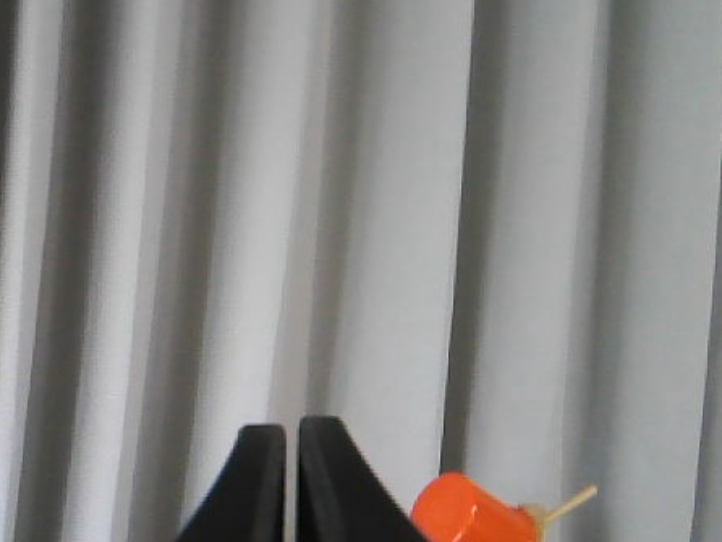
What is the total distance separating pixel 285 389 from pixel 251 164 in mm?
198

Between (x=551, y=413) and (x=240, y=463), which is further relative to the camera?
(x=551, y=413)

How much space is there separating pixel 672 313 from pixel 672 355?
4.1cm

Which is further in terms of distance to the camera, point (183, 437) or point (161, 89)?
point (183, 437)

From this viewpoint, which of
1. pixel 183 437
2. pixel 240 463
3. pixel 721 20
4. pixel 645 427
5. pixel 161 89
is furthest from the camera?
pixel 645 427

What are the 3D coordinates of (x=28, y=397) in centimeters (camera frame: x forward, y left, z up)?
(62.8, 26.9, -10.2)

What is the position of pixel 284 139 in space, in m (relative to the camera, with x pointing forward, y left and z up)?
(0.677, 0.066, 0.112)

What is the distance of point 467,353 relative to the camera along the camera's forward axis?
0.762 m

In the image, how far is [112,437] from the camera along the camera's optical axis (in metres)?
0.637

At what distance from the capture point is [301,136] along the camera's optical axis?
26.76 inches

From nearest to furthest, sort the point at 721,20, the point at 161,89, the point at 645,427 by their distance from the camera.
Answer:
the point at 161,89 → the point at 721,20 → the point at 645,427

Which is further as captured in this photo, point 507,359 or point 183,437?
point 507,359

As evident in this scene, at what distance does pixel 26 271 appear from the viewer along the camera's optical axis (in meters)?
0.611

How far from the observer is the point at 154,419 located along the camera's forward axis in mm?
681

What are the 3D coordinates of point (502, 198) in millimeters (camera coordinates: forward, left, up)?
(752, -131, 68)

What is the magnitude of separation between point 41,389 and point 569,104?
52.5 cm

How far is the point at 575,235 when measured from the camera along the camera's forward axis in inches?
29.74

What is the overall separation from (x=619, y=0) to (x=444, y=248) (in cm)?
28.7

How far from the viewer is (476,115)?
0.746 metres

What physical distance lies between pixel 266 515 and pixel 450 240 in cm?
64.4

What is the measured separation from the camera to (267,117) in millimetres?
676

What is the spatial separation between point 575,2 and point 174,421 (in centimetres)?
51.9

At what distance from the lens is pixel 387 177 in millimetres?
718
